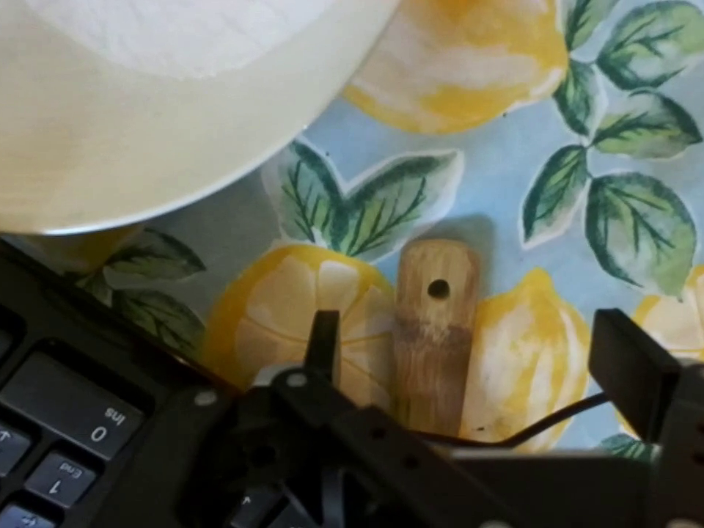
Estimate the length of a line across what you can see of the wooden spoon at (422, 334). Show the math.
Actual span ≈ 2.6 cm
Edges: (394, 331), (471, 340)
Apparent span = √((471 - 394)² + (340 - 331)²) = 78 px
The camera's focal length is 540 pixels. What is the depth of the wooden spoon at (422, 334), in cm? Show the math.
Distance = focal length · actual span / apparent span = 540 · 2.6 / 78 = 18.0 cm
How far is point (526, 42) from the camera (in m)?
0.163
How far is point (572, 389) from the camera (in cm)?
20.0
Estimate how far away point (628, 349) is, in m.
0.140
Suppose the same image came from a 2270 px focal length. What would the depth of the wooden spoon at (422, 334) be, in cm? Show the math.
Distance = focal length · actual span / apparent span = 2270 · 2.6 / 78 = 75.7 cm
